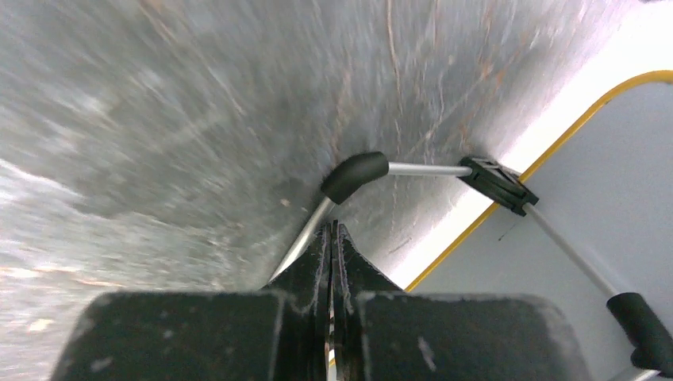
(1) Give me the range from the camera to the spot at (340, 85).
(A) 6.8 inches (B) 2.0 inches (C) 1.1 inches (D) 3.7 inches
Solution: (D) 3.7 inches
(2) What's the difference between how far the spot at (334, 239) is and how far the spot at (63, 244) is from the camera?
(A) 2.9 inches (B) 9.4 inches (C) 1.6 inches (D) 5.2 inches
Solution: (C) 1.6 inches
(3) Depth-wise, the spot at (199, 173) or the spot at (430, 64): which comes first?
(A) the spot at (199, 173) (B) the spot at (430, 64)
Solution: (A) the spot at (199, 173)
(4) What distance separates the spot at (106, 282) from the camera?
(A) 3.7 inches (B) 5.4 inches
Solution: (A) 3.7 inches
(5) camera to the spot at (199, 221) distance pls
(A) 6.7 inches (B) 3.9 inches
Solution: (B) 3.9 inches
